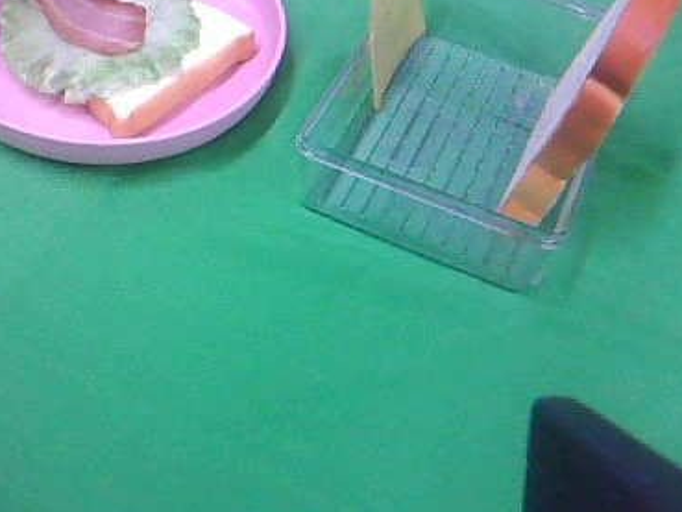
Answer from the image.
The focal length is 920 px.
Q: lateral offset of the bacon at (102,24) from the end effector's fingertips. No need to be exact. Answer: 62 millimetres left
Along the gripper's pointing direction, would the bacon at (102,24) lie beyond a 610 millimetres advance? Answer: no
